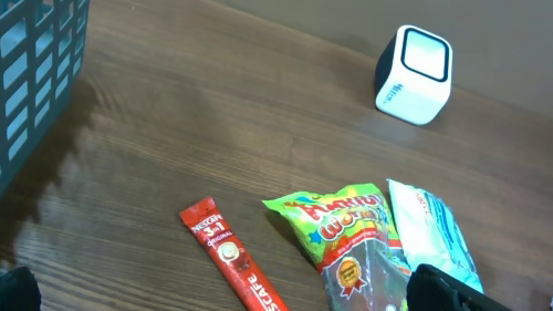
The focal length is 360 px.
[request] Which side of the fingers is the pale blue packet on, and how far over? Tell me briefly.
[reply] 198 millimetres right, more or less.
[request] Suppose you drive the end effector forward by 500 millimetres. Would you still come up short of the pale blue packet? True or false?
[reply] false
